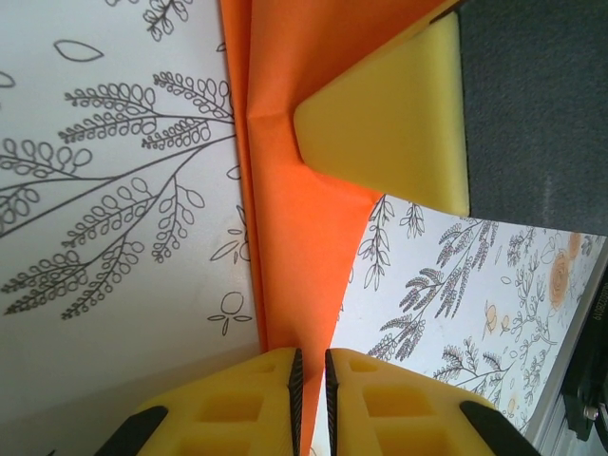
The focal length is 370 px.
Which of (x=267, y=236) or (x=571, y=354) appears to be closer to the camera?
(x=267, y=236)

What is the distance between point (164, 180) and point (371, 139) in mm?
42

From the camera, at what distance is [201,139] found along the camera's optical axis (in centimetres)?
7.9

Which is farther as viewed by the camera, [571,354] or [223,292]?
[571,354]

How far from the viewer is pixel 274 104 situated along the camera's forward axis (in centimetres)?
8.3

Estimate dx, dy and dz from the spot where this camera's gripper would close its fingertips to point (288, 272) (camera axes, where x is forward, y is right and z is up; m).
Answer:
(-0.002, -0.006, 0.024)

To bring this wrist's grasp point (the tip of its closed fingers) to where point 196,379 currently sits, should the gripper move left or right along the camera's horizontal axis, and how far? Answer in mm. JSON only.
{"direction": "left", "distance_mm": 27}

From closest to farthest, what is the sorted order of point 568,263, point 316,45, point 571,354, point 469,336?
point 316,45
point 469,336
point 568,263
point 571,354

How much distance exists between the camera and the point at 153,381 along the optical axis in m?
0.076

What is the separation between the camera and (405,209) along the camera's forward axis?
129 millimetres

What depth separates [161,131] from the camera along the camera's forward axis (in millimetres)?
74

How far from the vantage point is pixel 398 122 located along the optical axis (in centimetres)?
6.6

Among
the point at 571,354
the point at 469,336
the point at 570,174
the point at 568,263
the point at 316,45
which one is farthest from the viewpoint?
the point at 571,354

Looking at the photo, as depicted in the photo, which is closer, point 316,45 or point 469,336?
point 316,45

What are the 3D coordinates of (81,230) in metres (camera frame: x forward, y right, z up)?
(0.066, -0.041, 0.000)

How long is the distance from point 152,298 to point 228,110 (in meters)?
0.044

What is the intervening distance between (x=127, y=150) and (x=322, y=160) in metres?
0.040

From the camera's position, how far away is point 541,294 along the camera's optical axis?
23.0cm

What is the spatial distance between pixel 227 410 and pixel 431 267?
0.321ft

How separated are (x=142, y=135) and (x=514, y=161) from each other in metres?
0.068

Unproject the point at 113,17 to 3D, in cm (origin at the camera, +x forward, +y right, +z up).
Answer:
(6.7, -3.5, 3.8)

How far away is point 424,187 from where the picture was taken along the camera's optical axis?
6.7 cm

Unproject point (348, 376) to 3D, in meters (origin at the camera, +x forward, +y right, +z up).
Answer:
(0.073, 0.008, -0.029)

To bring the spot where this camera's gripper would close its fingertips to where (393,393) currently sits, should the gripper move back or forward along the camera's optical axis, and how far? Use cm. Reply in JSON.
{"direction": "back", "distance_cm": 2.3}

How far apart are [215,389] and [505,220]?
0.204 feet

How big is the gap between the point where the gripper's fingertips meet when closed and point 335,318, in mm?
15

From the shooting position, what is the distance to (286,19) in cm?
8.1
